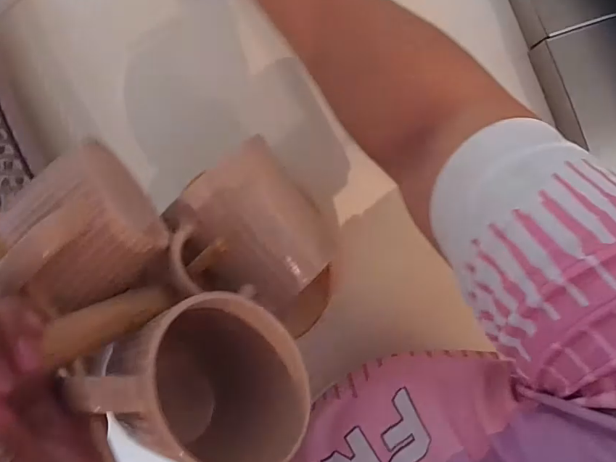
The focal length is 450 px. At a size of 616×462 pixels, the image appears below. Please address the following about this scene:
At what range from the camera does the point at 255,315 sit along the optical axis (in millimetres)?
224

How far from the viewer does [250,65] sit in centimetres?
36.5

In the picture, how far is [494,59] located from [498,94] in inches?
5.21

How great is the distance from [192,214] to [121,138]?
0.654 feet

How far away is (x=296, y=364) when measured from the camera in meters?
0.226

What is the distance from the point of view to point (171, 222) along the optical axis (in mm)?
262

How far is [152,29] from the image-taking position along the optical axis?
1.244 feet

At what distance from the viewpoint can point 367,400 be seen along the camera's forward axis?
9.78 inches

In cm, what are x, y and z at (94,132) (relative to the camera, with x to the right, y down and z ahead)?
(-22.2, -8.7, 40.8)

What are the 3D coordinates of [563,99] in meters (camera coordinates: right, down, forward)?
(0.196, -0.101, 0.293)

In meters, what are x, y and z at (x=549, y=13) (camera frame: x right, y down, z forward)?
(0.182, -0.170, 0.279)

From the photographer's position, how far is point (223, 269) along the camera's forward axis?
0.266 meters

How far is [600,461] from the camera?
0.110m

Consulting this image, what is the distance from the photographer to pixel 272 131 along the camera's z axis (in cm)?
37.1
